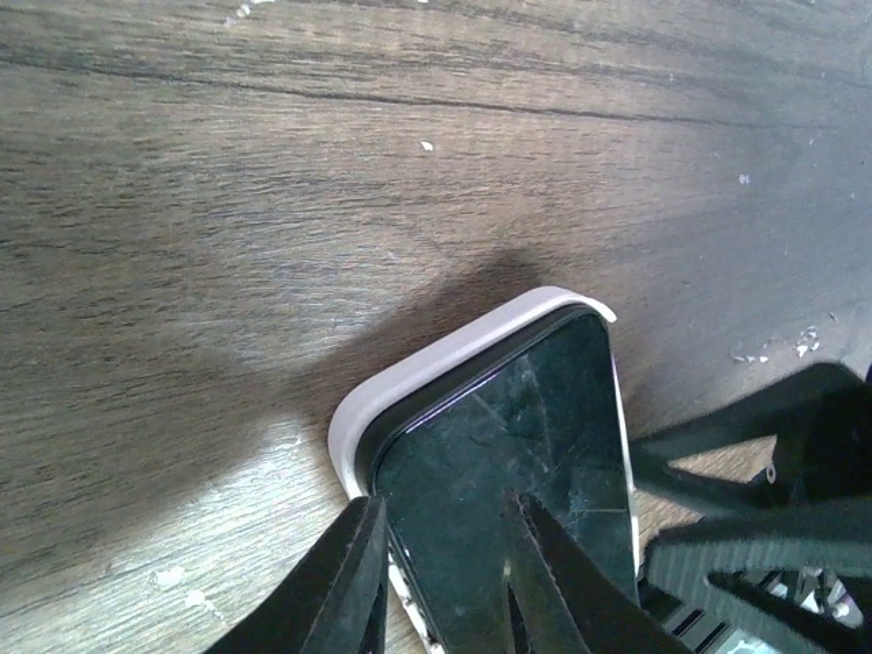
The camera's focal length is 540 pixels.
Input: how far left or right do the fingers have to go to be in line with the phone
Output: right 1.4 centimetres
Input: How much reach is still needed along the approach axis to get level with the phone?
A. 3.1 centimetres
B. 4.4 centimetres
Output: A.
